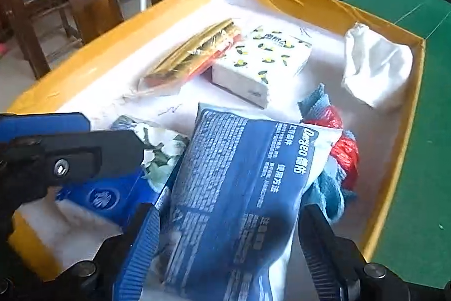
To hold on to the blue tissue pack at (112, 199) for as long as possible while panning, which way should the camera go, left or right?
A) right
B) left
B
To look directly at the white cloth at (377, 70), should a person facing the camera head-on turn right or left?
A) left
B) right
A
